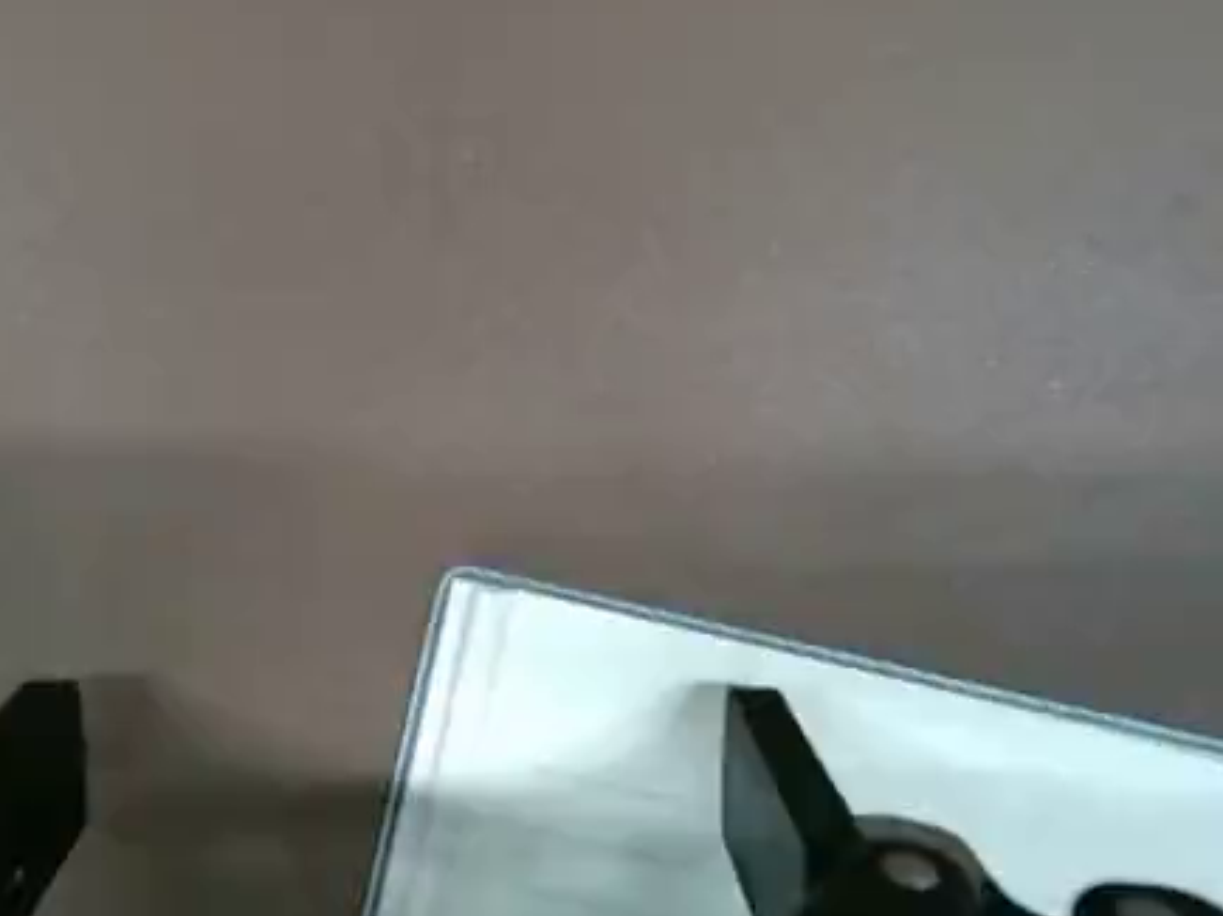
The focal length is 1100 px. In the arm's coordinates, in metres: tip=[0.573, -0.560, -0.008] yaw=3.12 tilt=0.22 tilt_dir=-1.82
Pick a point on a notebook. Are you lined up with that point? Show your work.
Notebook: at (553, 872)
Spot straight below the gripper: (409, 699)
Offset right in the image ~ 0.019 m
Offset up in the image ~ -0.021 m
Image right, in the arm's axes = (cos(yaw), sin(yaw)) = (cos(3.12), sin(3.12)) = (-1.000, 0.022)
Image up, in the arm's axes = (-sin(yaw), cos(yaw)) = (-0.022, -1.000)
Move = offset right * image right + offset up * image up = 0.019 * (-1.000, 0.022) + (-0.021) * (-0.022, -1.000) = (-0.019, 0.021) m
Goal = tip + move = (0.573, -0.560) + (-0.019, 0.021) = (0.554, -0.539) m
Distance to move = sqrt((-0.019)**2 + 0.021**2) = 0.028 m
Lined up (within 0.02 m)? 0.028 >= 0.02, so no
